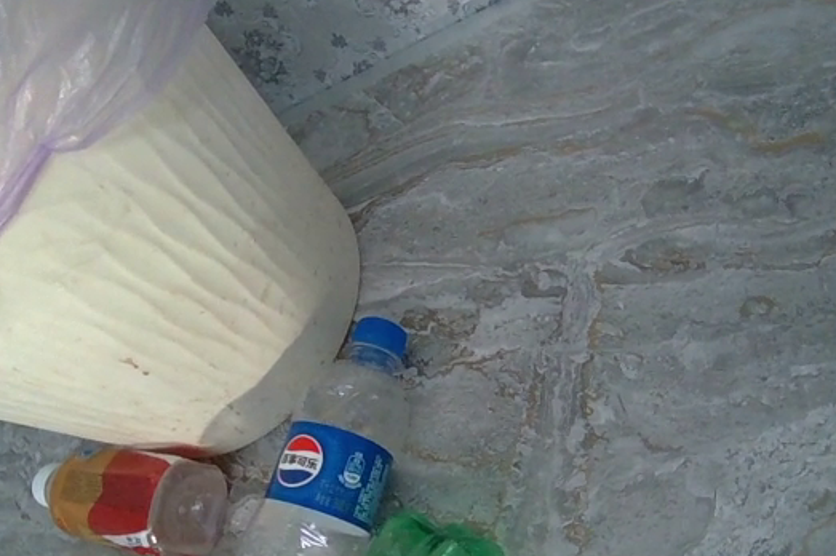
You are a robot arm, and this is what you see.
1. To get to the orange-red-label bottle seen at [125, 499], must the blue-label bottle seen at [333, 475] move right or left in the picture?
Left.
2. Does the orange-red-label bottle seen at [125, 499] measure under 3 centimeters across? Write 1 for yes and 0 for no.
0
